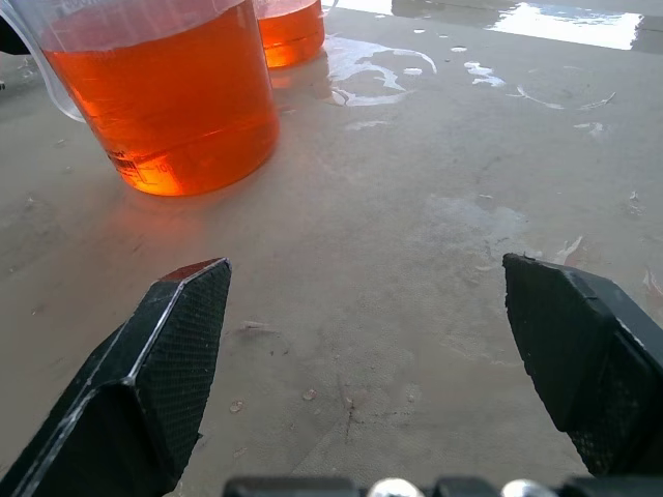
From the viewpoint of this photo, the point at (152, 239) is 0.174 m away.
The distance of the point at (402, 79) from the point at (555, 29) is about 0.122 m.
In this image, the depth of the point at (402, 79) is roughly 0.252 m.
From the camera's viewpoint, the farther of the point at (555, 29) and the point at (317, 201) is the point at (555, 29).
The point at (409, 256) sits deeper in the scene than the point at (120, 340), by 0.088 m.
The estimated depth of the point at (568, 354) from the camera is 0.074 m.
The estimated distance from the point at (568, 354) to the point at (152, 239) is 0.156 m.
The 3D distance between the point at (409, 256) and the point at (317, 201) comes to 0.050 m.
